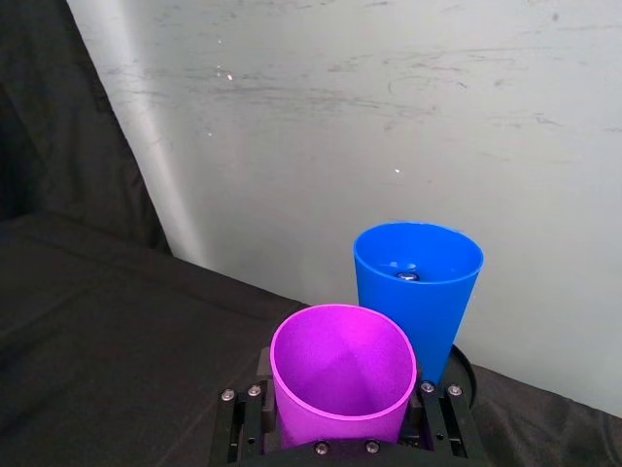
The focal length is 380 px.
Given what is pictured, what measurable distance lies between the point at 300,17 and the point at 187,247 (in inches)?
27.11

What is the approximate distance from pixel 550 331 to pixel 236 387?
1.752 ft

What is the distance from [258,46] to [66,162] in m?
0.455

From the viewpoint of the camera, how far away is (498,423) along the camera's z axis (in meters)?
0.287

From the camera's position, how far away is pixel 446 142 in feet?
1.802

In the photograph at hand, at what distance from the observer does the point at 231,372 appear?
0.359 meters

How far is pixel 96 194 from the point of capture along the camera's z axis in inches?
31.85

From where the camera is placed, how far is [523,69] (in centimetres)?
45.8

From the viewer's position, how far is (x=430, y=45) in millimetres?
498

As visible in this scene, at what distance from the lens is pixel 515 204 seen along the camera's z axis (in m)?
0.542

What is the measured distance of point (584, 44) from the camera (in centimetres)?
41.8

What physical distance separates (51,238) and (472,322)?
731mm

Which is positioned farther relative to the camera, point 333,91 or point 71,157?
point 71,157

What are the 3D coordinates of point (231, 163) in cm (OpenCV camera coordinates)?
(-16.4, -14.7, 80.4)

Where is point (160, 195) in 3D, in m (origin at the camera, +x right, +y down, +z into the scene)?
(-0.373, -0.097, 0.955)

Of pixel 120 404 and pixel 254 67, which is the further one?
pixel 254 67

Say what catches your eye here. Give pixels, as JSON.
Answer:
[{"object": "purple cup", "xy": [342, 374]}, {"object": "blue cup", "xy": [418, 282]}]
